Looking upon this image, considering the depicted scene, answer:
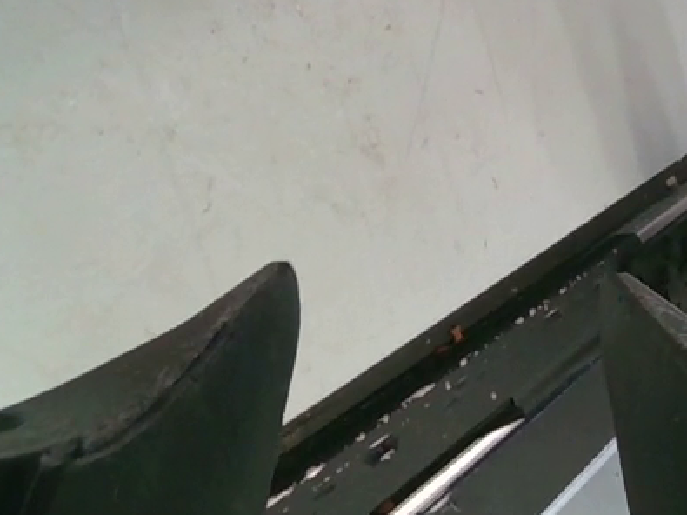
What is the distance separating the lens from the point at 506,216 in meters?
0.467

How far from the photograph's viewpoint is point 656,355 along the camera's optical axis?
101mm

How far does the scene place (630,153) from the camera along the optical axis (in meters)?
0.547

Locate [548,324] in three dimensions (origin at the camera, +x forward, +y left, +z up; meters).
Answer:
(0.485, -0.136, -0.045)

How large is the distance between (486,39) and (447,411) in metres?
0.229

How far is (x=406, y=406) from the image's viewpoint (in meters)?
0.417

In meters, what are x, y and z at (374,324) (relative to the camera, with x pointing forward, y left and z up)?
(0.408, -0.018, -0.036)

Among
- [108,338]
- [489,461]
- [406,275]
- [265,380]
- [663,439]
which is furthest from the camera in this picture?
[489,461]

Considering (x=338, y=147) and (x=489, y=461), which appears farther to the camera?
(x=489, y=461)

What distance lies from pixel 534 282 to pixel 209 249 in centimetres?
22.8

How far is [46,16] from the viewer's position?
313 millimetres

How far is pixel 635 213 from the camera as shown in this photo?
21.92 inches

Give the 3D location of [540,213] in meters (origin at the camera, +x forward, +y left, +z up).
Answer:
(0.486, -0.132, 0.029)

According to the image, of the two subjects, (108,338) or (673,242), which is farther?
(673,242)

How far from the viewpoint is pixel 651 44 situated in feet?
1.857

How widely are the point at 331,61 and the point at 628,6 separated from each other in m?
0.293

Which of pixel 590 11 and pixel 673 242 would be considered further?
pixel 673 242

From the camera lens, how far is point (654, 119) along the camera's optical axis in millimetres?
566

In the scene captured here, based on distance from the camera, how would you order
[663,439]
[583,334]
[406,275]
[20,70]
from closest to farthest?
[663,439] < [20,70] < [406,275] < [583,334]

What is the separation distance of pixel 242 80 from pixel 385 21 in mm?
98

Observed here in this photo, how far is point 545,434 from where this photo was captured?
0.479 metres

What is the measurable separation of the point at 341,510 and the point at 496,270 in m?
0.167

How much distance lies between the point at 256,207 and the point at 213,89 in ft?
0.193
